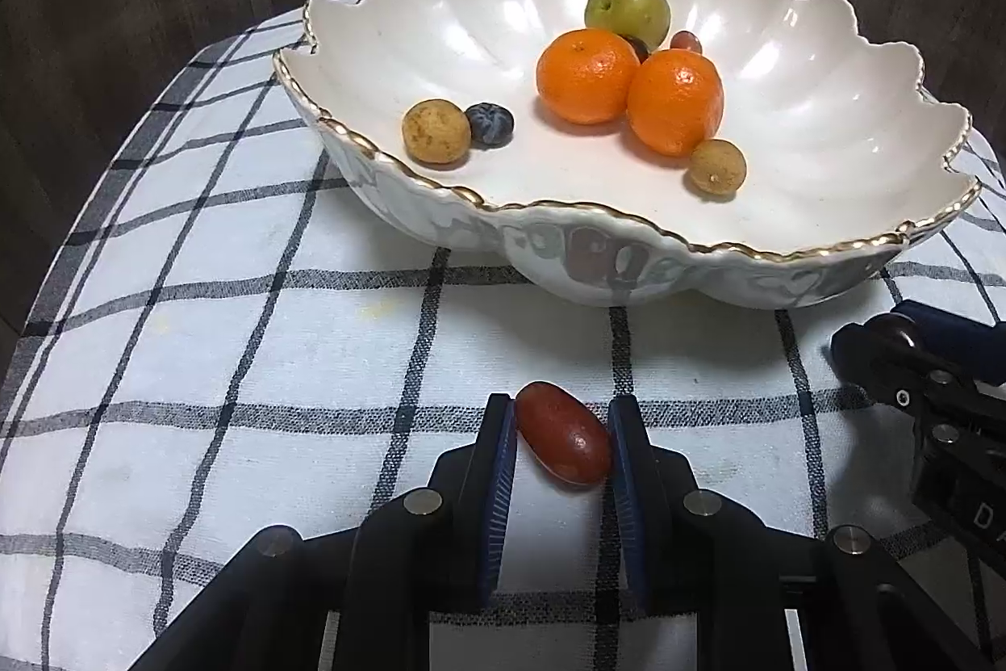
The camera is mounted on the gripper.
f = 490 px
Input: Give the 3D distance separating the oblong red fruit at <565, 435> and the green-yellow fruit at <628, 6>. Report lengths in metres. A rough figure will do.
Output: Estimated: 0.22m.
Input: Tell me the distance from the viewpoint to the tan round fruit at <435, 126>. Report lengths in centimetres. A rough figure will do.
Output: 18cm, roughly.
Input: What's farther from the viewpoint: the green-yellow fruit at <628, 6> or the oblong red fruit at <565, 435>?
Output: It would be the green-yellow fruit.
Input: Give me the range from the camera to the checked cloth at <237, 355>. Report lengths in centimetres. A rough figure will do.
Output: 14cm from the camera.
